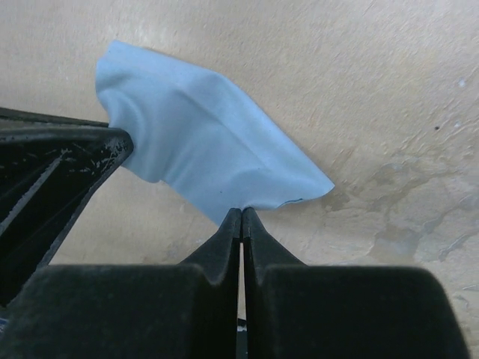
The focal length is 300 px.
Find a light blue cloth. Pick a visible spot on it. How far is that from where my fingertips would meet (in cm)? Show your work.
Where the fingertips would meet: at (242, 214), depth: about 15.0 cm
Light blue cloth: at (203, 138), depth: about 15.7 cm
Forward = object depth - fingertip depth = 15.7 - 15.0 = 0.7 cm
Right of the fingertips: about -2.0 cm
Down from the fingertips: about -4.0 cm
Distance = sqrt(forward^2 + right^2 + down^2) = sqrt(0.7^2 + (-2.0)^2 + (-4.0)^2) = 4.5 cm
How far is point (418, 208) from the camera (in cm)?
16.3
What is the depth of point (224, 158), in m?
0.159
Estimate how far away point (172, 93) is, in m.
0.140
